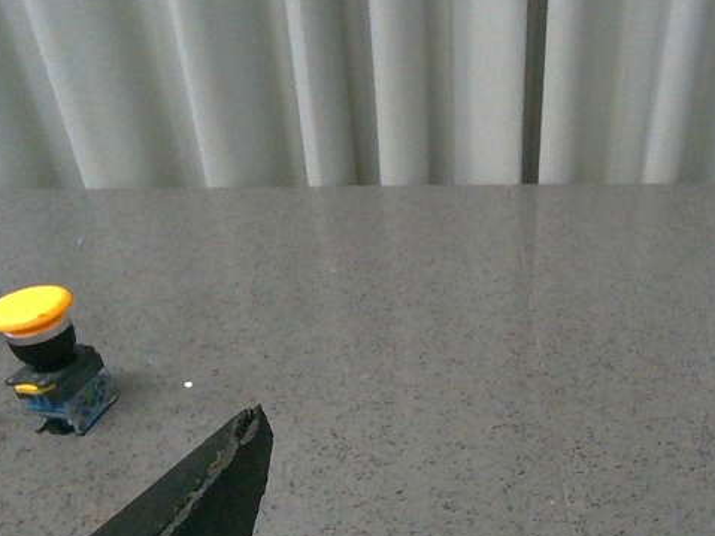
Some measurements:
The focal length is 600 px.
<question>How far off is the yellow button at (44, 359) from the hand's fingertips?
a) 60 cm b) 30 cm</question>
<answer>b) 30 cm</answer>
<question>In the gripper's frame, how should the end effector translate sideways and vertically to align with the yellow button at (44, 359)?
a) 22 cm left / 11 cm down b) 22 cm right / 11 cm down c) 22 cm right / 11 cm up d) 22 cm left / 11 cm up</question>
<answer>a) 22 cm left / 11 cm down</answer>
